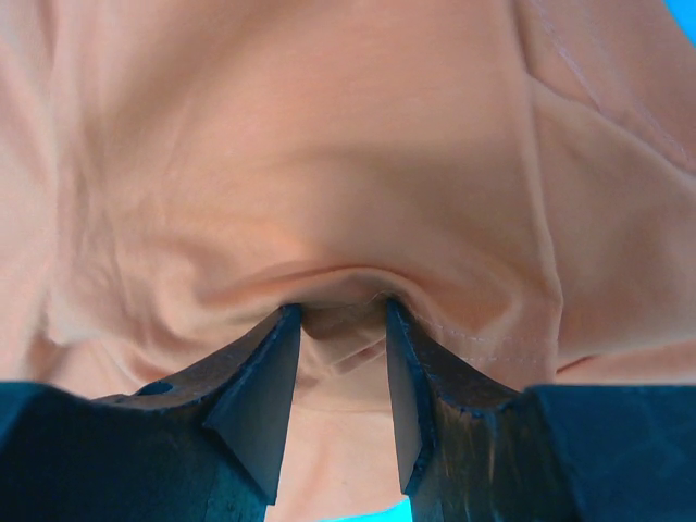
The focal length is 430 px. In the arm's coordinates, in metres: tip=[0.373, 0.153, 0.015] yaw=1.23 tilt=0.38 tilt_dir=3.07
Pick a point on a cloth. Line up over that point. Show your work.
Cloth: at (215, 162)
Going straight down, the gripper lands at: (341, 311)
Offset right in the picture ≈ -0.037 m
Offset up in the picture ≈ 0.051 m
Picture right, in the arm's axes = (cos(yaw), sin(yaw)) = (cos(1.23), sin(1.23)) = (0.334, 0.942)
Picture up, in the arm's axes = (-sin(yaw), cos(yaw)) = (-0.942, 0.334)
Move = offset right · picture right + offset up · picture up = -0.037 · (0.334, 0.942) + 0.051 · (-0.942, 0.334) = (-0.060, -0.018) m
Goal = tip + move = (0.373, 0.153) + (-0.060, -0.018) = (0.313, 0.135) m
Length of the move = √((-0.060)² + (-0.018)²) = 0.063 m
Lined up before moving (within 0.02 m)? 0.063 ≥ 0.02, so no
